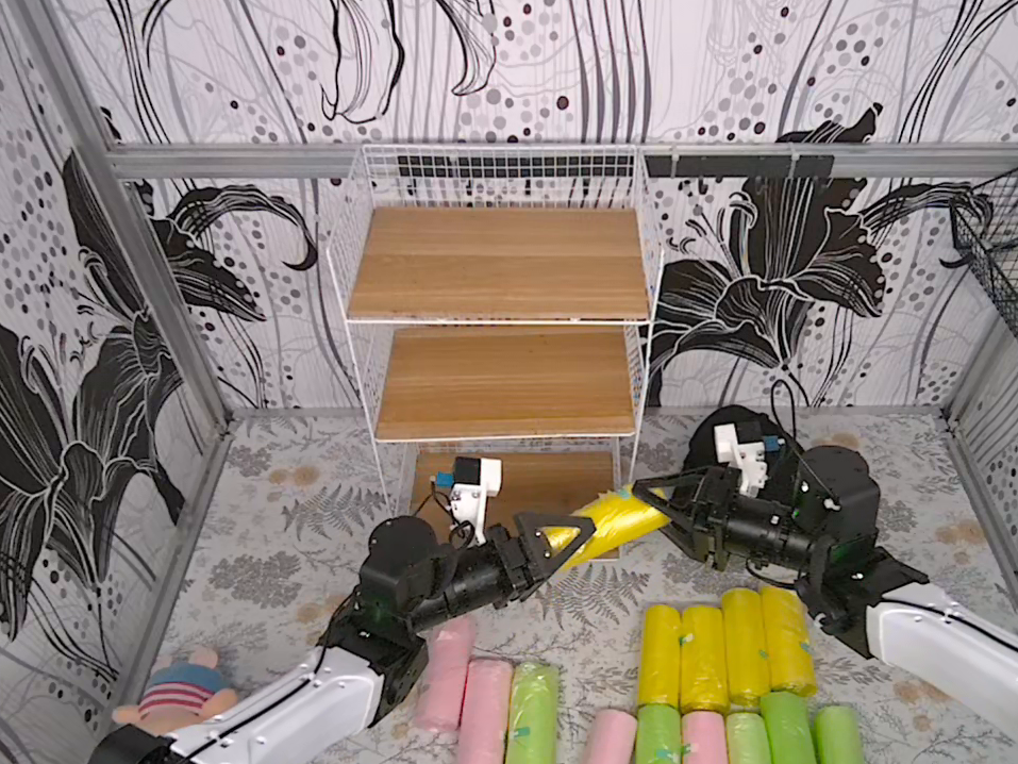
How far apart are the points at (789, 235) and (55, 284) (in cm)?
90.3
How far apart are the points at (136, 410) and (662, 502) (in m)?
0.744
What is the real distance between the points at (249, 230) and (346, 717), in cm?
71.0
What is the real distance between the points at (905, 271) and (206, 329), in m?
1.009
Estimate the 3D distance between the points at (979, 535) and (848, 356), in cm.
32.5
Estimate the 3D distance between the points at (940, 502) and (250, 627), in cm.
97.3
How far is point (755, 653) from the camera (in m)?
0.935
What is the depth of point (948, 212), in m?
0.981
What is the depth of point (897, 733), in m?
0.904
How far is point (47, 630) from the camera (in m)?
0.864
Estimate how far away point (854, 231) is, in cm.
104.6
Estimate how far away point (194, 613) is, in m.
1.016
